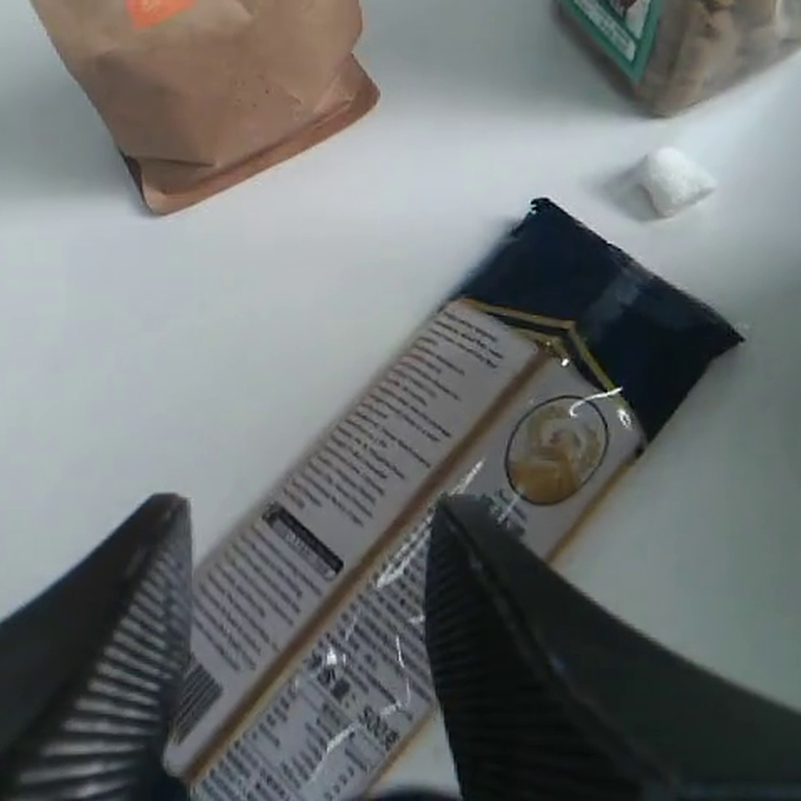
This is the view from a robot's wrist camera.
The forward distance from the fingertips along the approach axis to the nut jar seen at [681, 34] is 261 millimetres.
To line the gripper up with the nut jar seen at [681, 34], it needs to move 157 millimetres right.
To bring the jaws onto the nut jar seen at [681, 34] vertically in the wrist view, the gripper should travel 82 millimetres up.
